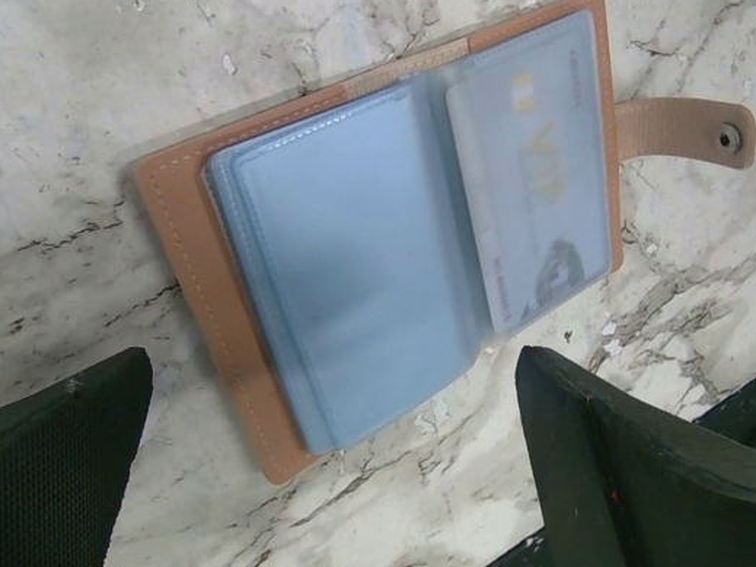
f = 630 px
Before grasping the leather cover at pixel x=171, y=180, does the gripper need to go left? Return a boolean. true
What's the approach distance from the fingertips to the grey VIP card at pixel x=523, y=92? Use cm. Something like 8.2cm.
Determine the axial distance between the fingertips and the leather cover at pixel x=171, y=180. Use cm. 3.2cm ahead.
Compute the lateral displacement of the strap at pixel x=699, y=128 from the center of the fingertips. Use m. About 0.119m to the right, I think.
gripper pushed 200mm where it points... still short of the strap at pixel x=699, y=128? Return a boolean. false
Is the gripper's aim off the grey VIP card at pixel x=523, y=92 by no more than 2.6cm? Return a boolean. false
